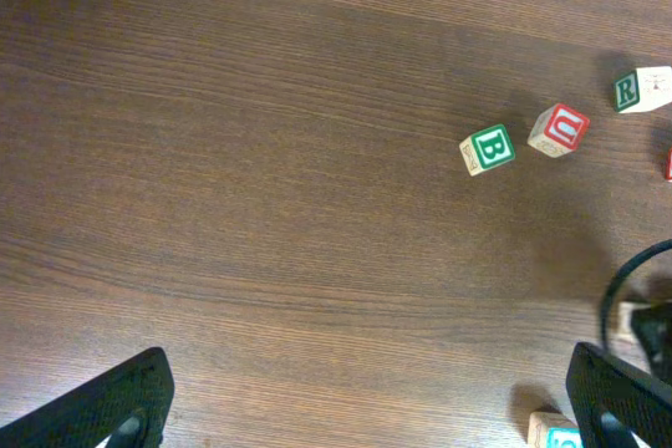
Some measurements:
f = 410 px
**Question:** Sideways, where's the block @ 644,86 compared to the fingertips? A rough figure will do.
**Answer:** Right by 0.22 meters.

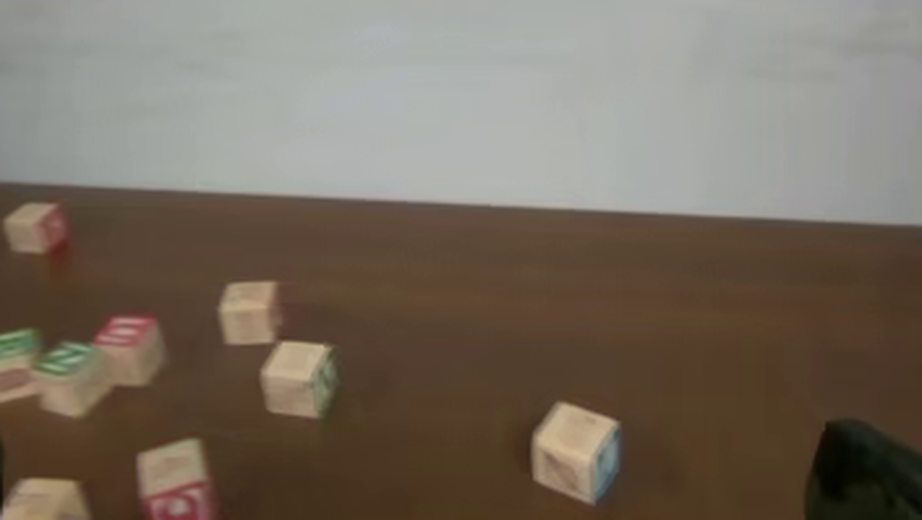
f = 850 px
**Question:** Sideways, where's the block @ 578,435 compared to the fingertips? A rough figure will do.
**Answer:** Right by 0.08 meters.

